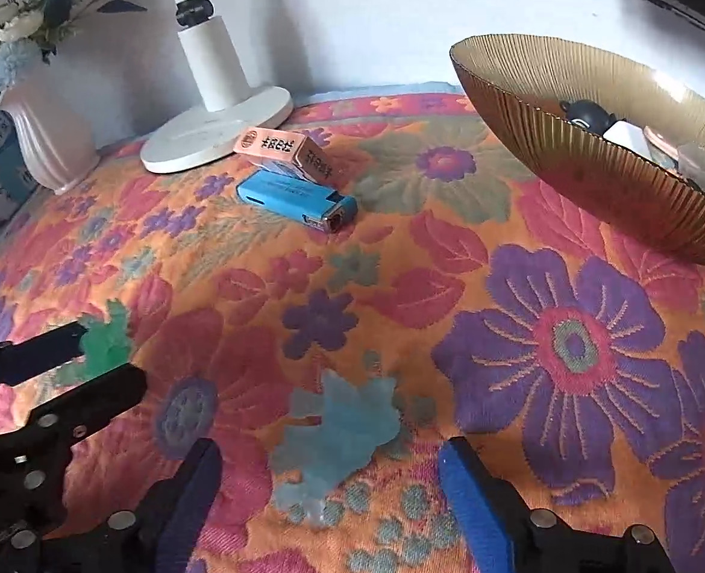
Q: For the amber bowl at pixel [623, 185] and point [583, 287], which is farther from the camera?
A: Point [583, 287], I'd say.
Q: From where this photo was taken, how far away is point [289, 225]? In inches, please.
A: Looks like 8.1 inches.
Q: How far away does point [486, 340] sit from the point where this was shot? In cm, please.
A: About 13.9 centimetres from the camera.
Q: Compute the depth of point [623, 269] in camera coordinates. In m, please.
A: 0.154 metres or so.
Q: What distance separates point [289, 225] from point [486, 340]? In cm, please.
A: Approximately 12.4 centimetres.
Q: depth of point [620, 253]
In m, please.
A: Somewhere near 0.161 metres.
